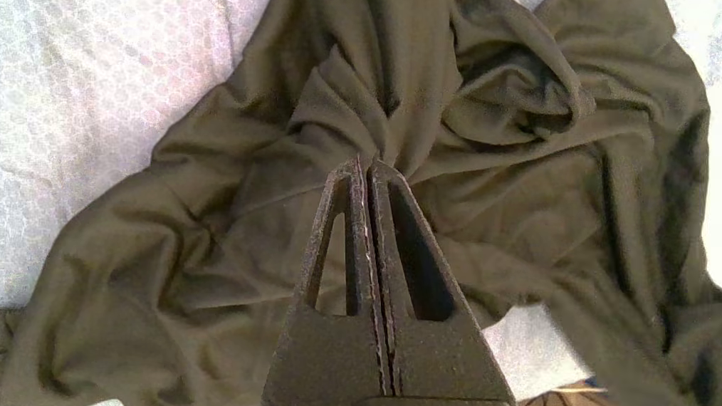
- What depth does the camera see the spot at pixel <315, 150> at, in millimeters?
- Measured from the camera, the spot at pixel <315, 150> is 215 mm away.
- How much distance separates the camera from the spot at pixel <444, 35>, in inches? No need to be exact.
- From the viewpoint of this photo, the spot at pixel <444, 35> is 9 in away.
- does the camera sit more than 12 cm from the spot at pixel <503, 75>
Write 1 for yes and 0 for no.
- 1
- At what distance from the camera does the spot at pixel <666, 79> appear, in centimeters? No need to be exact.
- The spot at pixel <666, 79> has a depth from the camera of 37 cm.
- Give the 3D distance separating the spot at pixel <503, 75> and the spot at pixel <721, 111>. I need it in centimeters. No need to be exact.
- The estimated distance from the spot at pixel <721, 111> to the spot at pixel <503, 75> is 35 cm.
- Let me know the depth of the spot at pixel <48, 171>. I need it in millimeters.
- Along the camera's viewing axis, the spot at pixel <48, 171> is 207 mm out.
